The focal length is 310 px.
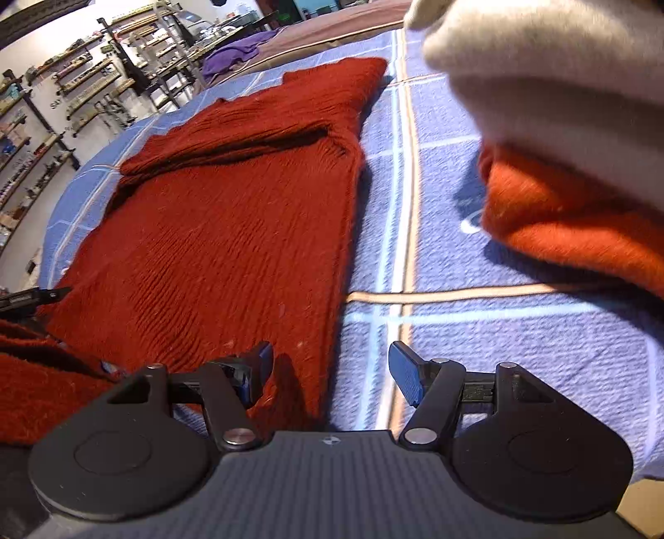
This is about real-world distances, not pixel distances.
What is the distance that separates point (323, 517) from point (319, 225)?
186 millimetres

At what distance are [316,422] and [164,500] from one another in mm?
111

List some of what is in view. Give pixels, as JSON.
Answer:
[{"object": "folded orange garment", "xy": [581, 219]}, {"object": "blurred cream garment", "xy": [560, 70]}]

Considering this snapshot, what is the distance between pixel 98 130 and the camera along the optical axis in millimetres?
2281

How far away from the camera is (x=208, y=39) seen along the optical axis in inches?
94.52

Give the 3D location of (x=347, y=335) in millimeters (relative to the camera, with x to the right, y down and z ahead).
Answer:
(8, 36, 169)

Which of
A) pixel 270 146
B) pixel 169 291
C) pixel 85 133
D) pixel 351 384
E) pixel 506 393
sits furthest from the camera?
pixel 85 133

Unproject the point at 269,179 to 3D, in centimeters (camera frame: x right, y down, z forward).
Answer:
(-5.8, -8.2, 26.9)

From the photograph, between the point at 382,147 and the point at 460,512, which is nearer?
the point at 460,512

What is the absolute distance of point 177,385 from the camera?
0.08 metres

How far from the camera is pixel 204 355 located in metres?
0.17

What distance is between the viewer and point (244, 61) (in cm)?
90.9

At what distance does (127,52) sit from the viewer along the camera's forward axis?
243.4cm

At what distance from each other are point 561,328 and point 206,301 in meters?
0.22

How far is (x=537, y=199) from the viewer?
0.365 ft

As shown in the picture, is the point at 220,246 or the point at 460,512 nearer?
the point at 460,512

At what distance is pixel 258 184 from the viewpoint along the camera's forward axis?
27.1 centimetres

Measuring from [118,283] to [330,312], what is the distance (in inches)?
8.40
